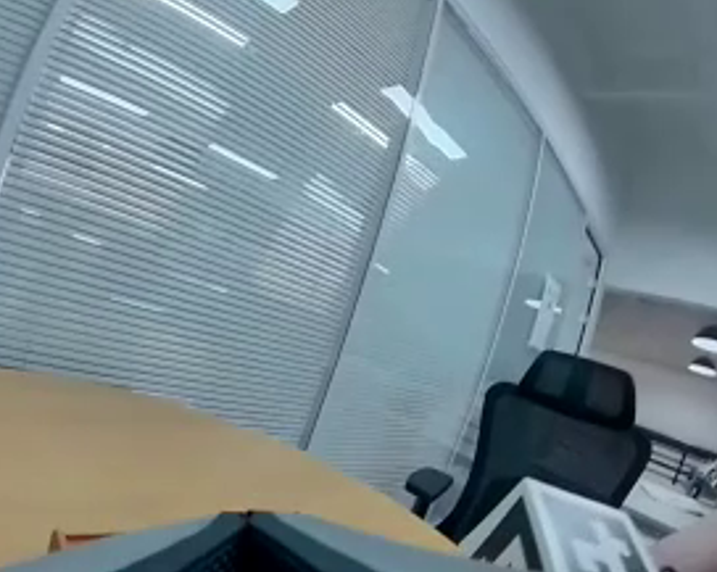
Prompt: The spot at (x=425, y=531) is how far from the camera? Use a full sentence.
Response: From the viewpoint of this photo, the spot at (x=425, y=531) is 60.3 cm away.

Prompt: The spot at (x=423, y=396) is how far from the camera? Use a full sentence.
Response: From the viewpoint of this photo, the spot at (x=423, y=396) is 175.2 cm away.

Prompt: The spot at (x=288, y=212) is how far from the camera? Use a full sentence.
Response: From the viewpoint of this photo, the spot at (x=288, y=212) is 111.4 cm away.

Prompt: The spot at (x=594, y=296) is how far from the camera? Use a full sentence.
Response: From the viewpoint of this photo, the spot at (x=594, y=296) is 362.2 cm away.

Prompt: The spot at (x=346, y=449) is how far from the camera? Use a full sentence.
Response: From the viewpoint of this photo, the spot at (x=346, y=449) is 145.1 cm away.

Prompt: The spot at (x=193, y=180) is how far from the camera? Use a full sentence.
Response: From the viewpoint of this photo, the spot at (x=193, y=180) is 90.1 cm away.

